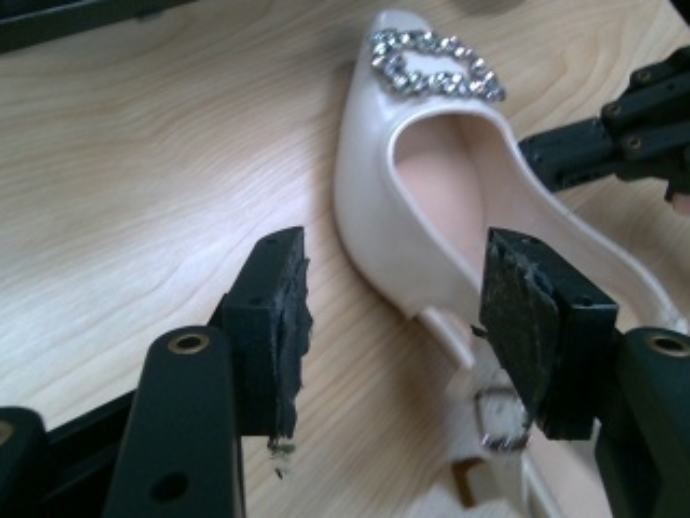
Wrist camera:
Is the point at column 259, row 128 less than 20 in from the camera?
Yes.
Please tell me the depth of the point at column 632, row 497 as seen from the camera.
Approximately 2.5 in.
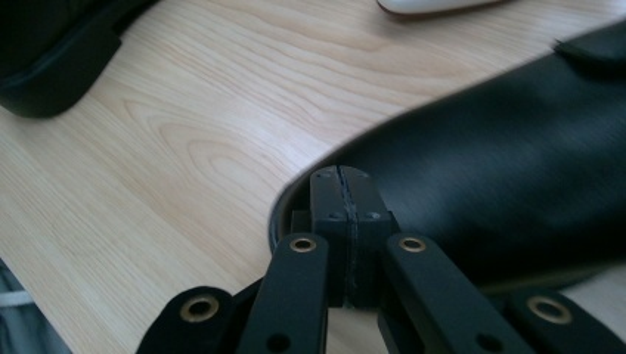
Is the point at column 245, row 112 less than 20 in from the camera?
Yes.
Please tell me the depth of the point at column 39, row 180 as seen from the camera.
Approximately 8.9 in.
